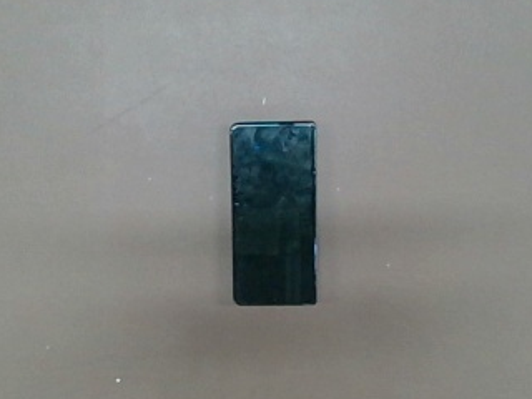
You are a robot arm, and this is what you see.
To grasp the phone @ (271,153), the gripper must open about three inches.
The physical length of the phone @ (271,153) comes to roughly six inches.
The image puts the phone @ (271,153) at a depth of twenty-one inches.
